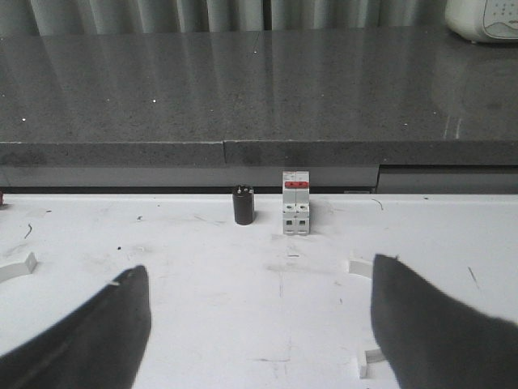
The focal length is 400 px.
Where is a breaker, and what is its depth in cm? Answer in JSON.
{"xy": [295, 181], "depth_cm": 52.0}
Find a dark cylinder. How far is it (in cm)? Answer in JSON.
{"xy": [241, 192], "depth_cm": 54.5}
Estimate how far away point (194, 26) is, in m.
1.17
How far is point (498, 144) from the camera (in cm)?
53.1
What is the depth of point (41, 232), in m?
0.57
